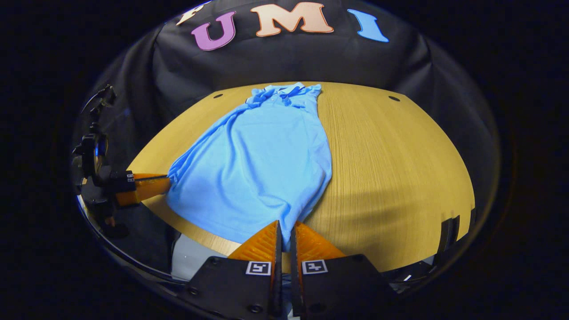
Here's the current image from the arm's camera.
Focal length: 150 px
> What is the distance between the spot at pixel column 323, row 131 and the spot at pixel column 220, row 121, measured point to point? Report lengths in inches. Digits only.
11
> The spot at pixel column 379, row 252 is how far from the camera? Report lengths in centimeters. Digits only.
12
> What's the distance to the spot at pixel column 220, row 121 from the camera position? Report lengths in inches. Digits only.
14
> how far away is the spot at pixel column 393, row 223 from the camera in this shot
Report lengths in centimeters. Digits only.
14
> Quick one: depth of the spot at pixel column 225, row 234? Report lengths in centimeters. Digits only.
16
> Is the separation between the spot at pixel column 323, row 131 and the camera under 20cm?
Nope.
